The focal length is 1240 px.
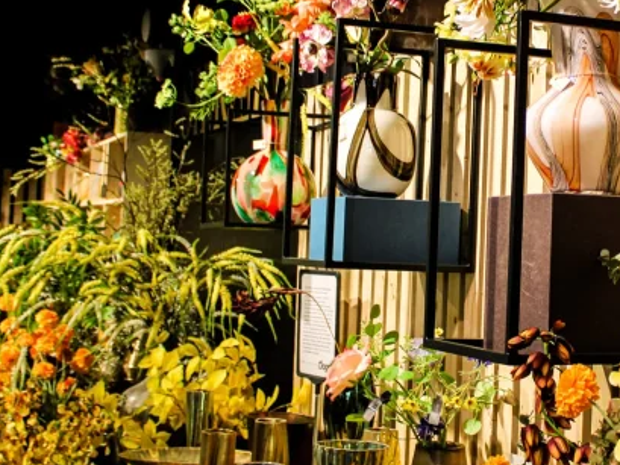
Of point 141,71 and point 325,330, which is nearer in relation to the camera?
point 325,330

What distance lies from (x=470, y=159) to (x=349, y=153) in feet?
1.03

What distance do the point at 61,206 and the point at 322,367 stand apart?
288 cm

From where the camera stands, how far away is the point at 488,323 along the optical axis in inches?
75.7

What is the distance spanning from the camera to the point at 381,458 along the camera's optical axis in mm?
2710

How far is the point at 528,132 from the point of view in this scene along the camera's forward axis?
6.23 ft

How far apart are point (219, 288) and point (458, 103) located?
1.15 m

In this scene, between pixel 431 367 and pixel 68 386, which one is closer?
pixel 431 367

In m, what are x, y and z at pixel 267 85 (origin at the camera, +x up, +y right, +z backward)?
(0.45, -0.13, -3.81)

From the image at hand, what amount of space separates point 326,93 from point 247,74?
0.72 ft

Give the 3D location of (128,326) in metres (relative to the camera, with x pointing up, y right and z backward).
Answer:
(-0.27, -0.51, -3.69)

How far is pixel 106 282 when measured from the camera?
399cm

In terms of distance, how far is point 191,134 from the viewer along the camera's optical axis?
212 inches

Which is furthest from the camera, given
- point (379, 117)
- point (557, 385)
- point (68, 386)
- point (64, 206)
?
point (64, 206)

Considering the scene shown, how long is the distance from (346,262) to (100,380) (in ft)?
4.00

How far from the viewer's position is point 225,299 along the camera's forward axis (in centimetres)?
368

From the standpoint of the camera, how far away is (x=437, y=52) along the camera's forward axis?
2034 millimetres

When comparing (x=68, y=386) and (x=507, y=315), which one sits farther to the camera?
(x=68, y=386)

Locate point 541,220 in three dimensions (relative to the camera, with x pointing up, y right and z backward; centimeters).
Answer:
(2, 34, -180)

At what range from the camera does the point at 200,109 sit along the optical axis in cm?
380

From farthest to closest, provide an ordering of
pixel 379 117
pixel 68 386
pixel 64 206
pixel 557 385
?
pixel 64 206 → pixel 68 386 → pixel 379 117 → pixel 557 385

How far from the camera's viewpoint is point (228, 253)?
13.1ft

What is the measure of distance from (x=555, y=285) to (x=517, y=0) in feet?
1.67
